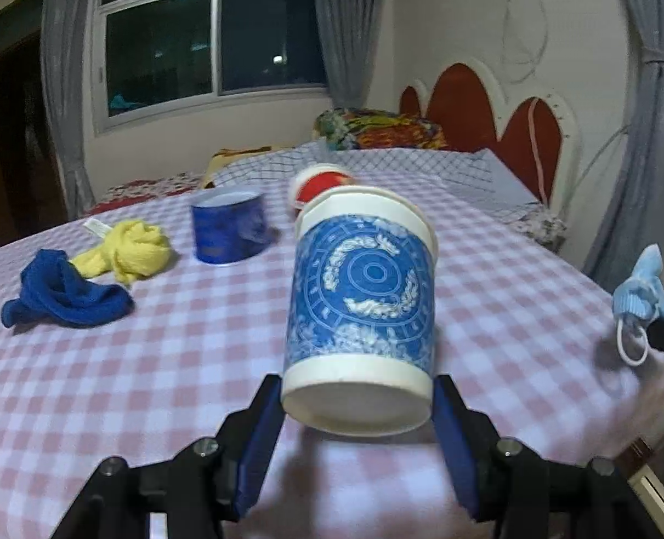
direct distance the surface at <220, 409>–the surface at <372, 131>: 165 cm
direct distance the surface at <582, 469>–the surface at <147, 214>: 54 cm
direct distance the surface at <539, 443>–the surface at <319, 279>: 13 cm
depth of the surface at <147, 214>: 45 cm
